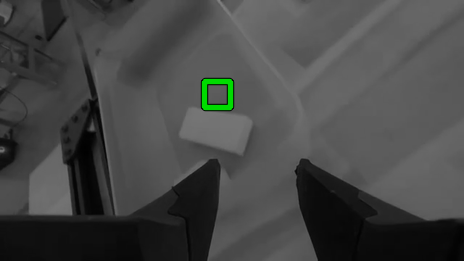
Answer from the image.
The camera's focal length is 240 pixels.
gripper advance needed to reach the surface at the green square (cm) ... 13
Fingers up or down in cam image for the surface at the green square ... up
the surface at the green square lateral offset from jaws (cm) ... left by 3
